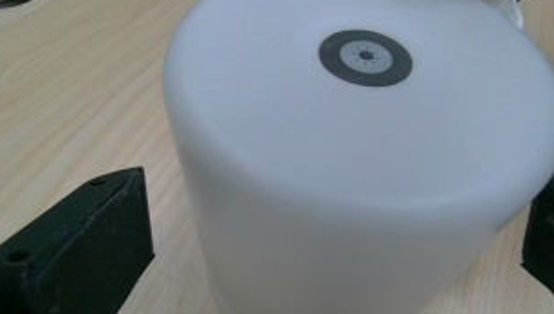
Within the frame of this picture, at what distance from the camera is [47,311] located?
0.062 metres

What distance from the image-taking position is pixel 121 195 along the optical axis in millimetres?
80

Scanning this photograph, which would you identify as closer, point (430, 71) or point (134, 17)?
point (430, 71)

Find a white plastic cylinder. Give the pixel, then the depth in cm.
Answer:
(352, 181), 6.0 cm

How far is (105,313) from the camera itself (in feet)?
0.250

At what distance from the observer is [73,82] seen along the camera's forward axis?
9.84 inches

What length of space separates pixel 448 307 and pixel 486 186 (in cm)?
12.8

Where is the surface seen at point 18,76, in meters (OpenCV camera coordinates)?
(-0.159, -0.050, 0.252)

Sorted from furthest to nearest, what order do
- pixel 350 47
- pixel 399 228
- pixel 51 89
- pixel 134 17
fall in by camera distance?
1. pixel 134 17
2. pixel 51 89
3. pixel 350 47
4. pixel 399 228

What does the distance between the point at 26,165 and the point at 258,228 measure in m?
0.188

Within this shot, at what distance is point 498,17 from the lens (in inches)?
3.52

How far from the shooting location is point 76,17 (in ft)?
0.963

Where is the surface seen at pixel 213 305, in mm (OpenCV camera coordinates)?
(-26, 63, 165)

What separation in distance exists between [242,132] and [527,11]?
0.360 meters

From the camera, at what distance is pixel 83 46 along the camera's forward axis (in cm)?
27.3

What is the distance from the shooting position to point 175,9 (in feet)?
0.997

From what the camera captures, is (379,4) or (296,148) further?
(379,4)

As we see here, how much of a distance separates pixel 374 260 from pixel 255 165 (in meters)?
0.026
